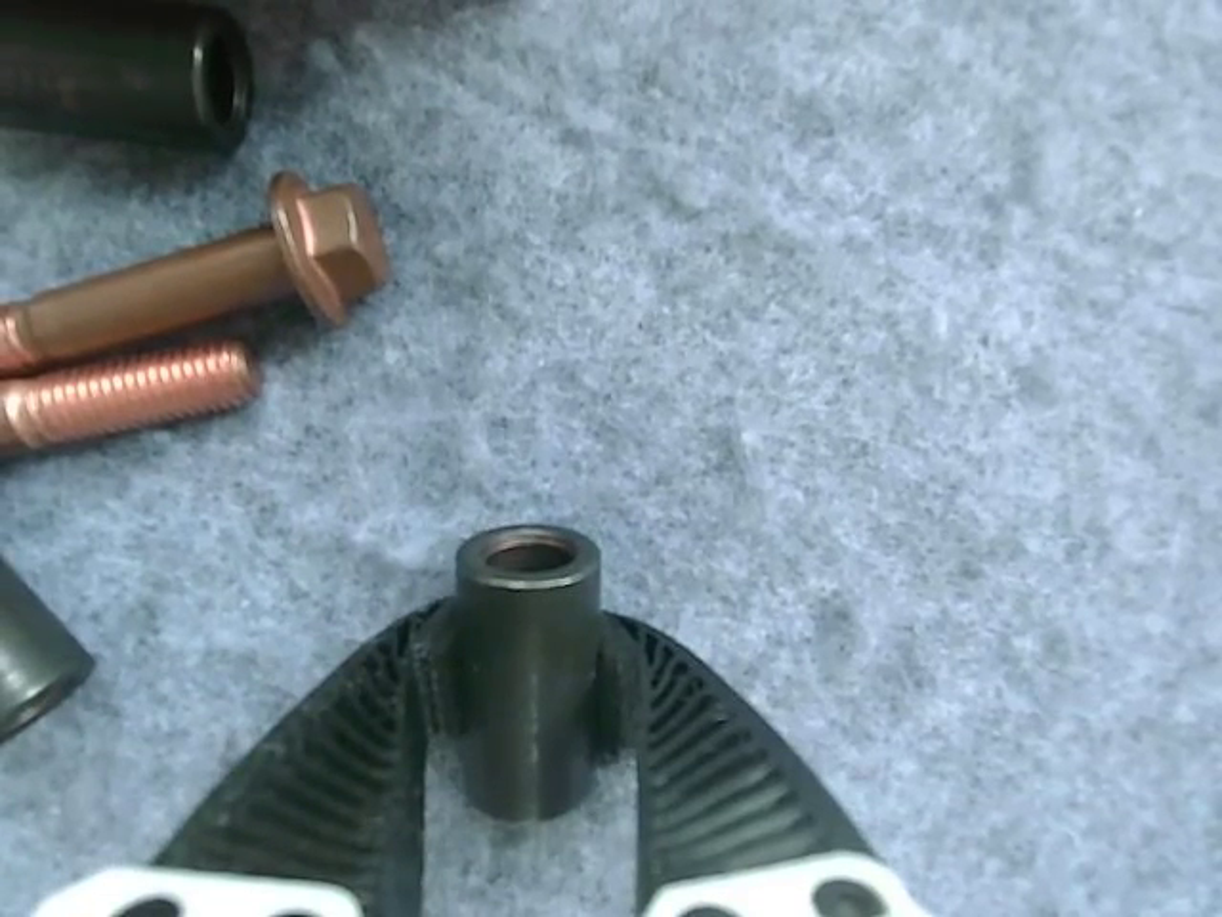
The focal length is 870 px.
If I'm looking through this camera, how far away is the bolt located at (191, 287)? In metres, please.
0.117 metres.
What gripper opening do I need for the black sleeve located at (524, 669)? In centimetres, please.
2.1 centimetres.
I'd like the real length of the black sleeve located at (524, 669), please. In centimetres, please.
3.7 centimetres.
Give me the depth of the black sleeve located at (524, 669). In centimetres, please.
10.5 centimetres.
